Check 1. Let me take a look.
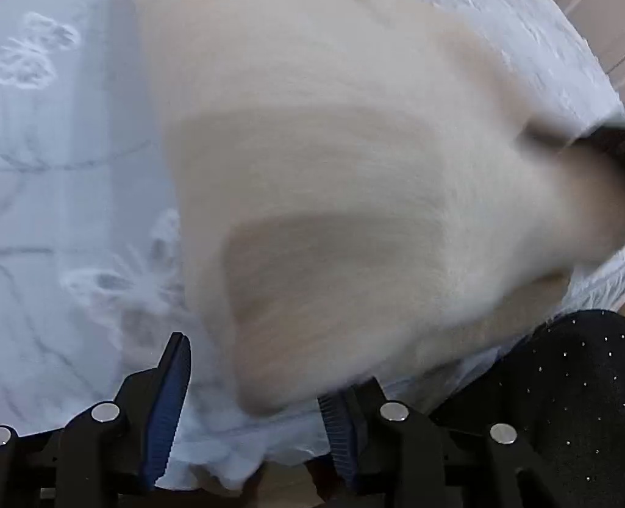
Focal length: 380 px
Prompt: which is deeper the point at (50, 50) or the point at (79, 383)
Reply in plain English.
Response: It's the point at (50, 50).

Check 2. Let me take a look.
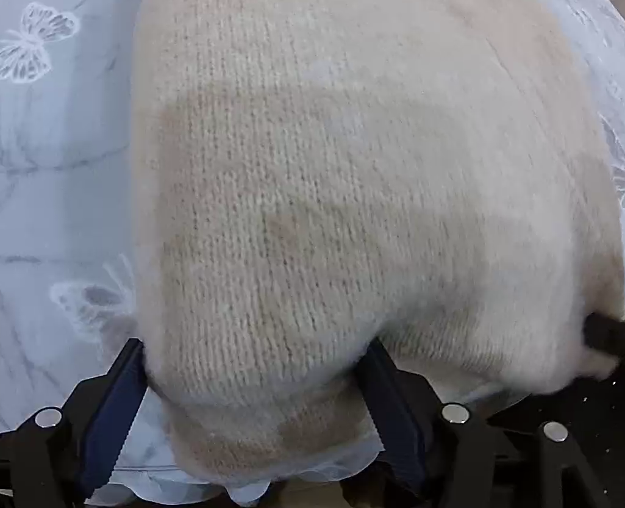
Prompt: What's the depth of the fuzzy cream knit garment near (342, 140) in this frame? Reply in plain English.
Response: Around 4.2 in.

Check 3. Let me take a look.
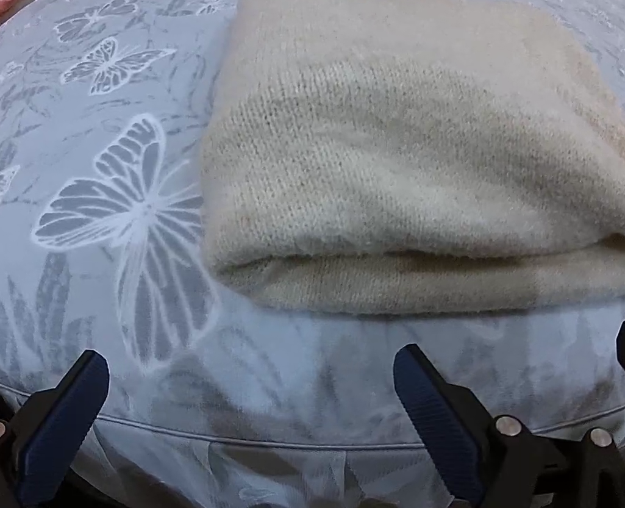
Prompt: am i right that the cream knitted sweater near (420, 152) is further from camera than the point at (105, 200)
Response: nope

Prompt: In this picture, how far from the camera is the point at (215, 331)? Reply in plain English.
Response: Depth: 6.0 in.

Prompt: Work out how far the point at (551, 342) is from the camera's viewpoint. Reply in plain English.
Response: Maybe 5.9 in.

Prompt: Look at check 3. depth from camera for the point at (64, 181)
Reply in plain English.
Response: About 7.7 in from the camera.

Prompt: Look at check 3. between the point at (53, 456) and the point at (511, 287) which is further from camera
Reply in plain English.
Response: The point at (511, 287).

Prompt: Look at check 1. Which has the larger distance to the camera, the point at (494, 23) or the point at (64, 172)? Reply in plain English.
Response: The point at (494, 23) is the more distant one.

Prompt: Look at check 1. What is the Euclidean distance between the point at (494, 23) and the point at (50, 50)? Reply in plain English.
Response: It's about 20.3 in.

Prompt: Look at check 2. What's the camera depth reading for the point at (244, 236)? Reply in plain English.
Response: Close to 3.7 in.

